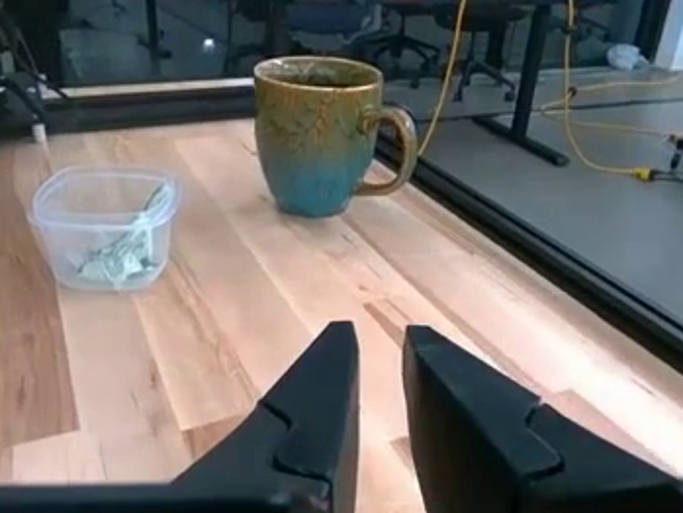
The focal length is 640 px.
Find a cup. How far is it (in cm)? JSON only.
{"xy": [323, 112], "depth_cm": 46.4}
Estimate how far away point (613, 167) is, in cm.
322.5
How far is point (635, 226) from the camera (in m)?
2.646
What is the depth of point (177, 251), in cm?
46.9
